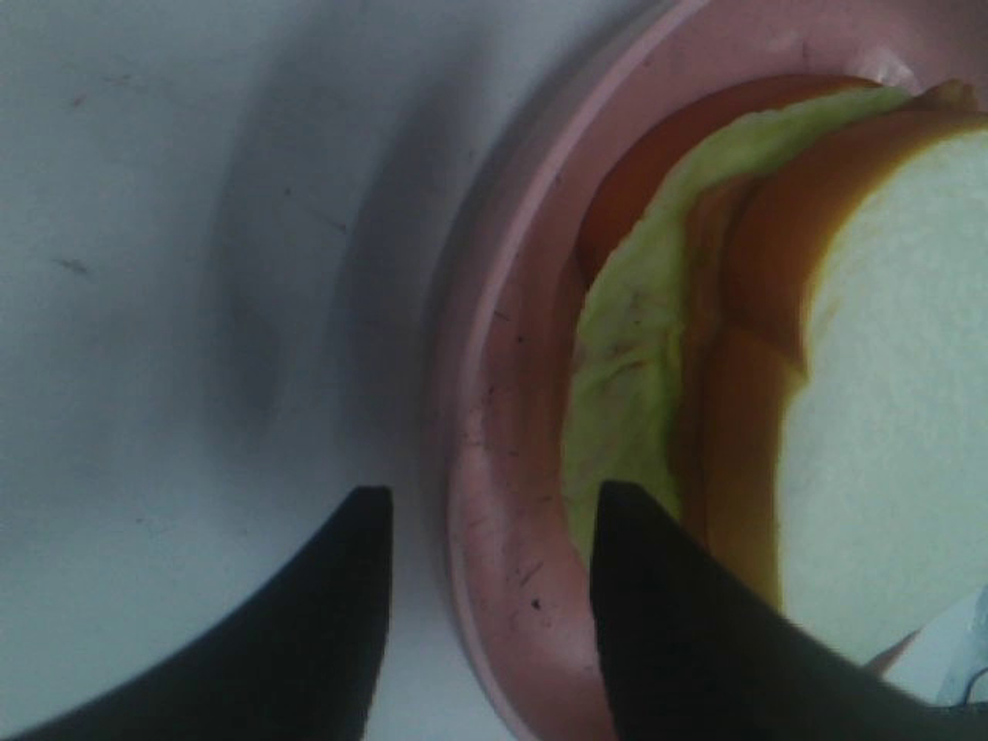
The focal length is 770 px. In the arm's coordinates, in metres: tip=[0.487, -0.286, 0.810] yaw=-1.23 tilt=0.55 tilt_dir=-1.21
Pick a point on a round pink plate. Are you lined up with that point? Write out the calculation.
Round pink plate: at (494, 386)
Where the gripper would land: (363, 417)
Offset right in the image ≈ 0.027 m
Offset up in the image ≈ 0.004 m
Image right, in the arm's axes = (cos(yaw), sin(yaw)) = (cos(-1.23), sin(-1.23)) = (0.334, -0.942)
Image up, in the arm's axes = (-sin(yaw), cos(yaw)) = (0.942, 0.334)
Move = offset right × image right + offset up × image up = 0.027 × (0.334, -0.942) + 0.004 × (0.942, 0.334) = (0.013, -0.024) m
New position = tip + move = (0.487, -0.286) + (0.013, -0.024) = (0.500, -0.310) m
Length of the move = √(0.013² + (-0.024)²) = 0.027 m
Lined up (within 0.02 m)? 0.027 ≥ 0.02, so no
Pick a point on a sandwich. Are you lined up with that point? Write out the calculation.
Sandwich: at (866, 386)
Where the gripper would land: (363, 417)
Offset right in the image ≈ 0.089 m
Offset up in the image ≈ 0.008 m
Image right, in the arm's axes = (cos(yaw), sin(yaw)) = (cos(-1.23), sin(-1.23)) = (0.334, -0.942)
Image up, in the arm's axes = (-sin(yaw), cos(yaw)) = (0.942, 0.334)
Move = offset right × image right + offset up × image up = 0.089 × (0.334, -0.942) + 0.008 × (0.942, 0.334) = (0.037, -0.081) m
New position = tip + move = (0.487, -0.286) + (0.037, -0.081) = (0.524, -0.367) m
Length of the move = √(0.037² + (-0.081)²) = 0.089 m
Lined up (within 0.02 m)? 0.089 ≥ 0.02, so no
